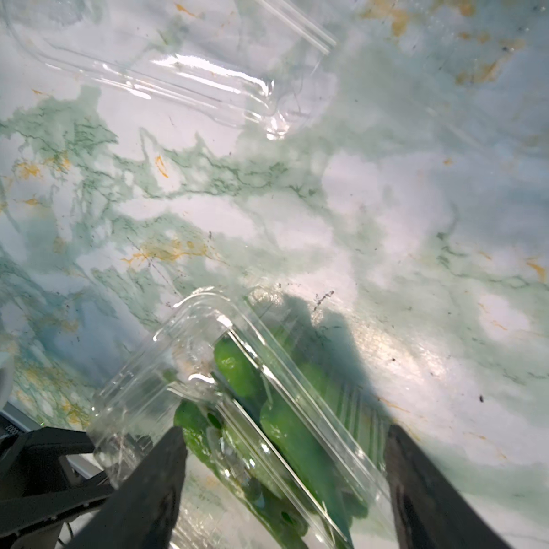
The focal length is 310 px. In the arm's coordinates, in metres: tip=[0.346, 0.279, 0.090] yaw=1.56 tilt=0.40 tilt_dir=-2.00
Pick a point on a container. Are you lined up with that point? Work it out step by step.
Container: at (273, 490)
Going straight down, the gripper lands at: (328, 328)
Offset right in the image ≈ -0.013 m
Offset up in the image ≈ -0.062 m
Image right, in the arm's axes = (cos(yaw), sin(yaw)) = (cos(1.56), sin(1.56)) = (0.011, 1.000)
Image up, in the arm's axes = (-sin(yaw), cos(yaw)) = (-1.000, 0.011)
Move = offset right · image right + offset up · image up = -0.013 · (0.011, 1.000) + (-0.062) · (-1.000, 0.011) = (0.062, -0.014) m
Target = tip + move = (0.346, 0.279) + (0.062, -0.014) = (0.408, 0.265) m
Length of the move = √(0.062² + (-0.014)²) = 0.064 m
Lined up (within 0.02 m)? 0.064 ≥ 0.02, so no
